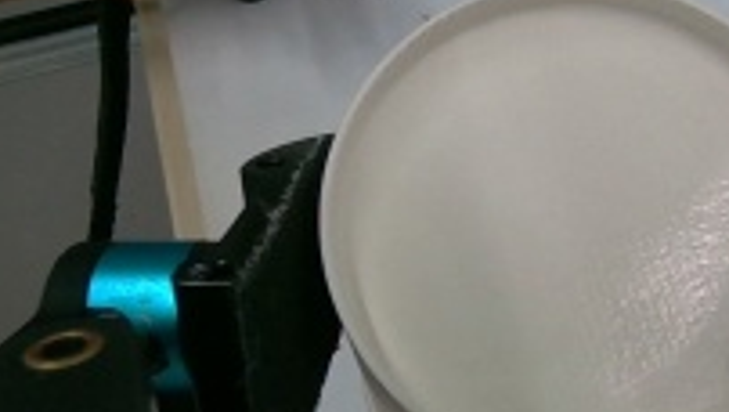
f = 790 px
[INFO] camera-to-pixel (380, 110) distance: 10 centimetres
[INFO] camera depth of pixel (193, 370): 8 centimetres
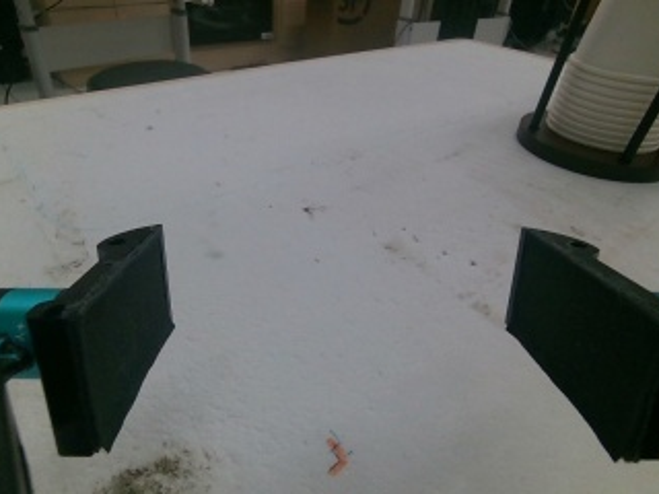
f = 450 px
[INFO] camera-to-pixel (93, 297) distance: 7 centimetres
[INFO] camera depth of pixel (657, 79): 29 centimetres
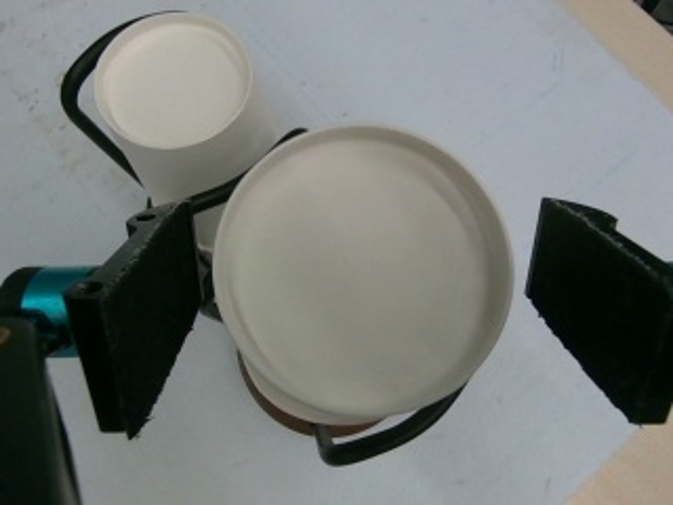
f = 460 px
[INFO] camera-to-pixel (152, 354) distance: 8 centimetres
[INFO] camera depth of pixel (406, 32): 34 centimetres
